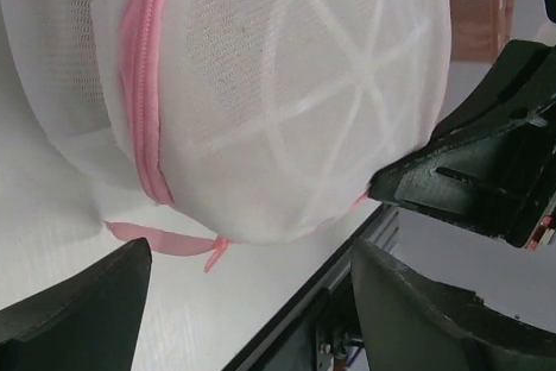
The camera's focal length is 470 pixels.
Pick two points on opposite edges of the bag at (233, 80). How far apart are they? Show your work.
True span ~ 18.0 cm
Edge pixels: (23, 80), (446, 80)
Span in the image = 446 - 23 = 423 px
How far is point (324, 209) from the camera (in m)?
0.195
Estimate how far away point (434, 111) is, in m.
0.223
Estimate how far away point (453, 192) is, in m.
0.240
